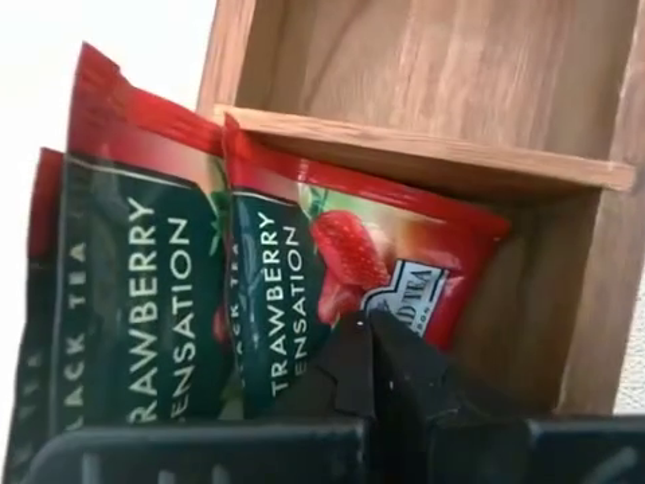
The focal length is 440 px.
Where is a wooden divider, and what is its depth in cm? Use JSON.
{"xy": [426, 155], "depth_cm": 8.8}
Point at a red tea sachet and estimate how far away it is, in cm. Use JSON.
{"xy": [352, 269], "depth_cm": 10.4}
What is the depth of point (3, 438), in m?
0.139
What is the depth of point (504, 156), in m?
0.086
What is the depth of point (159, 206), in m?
0.080
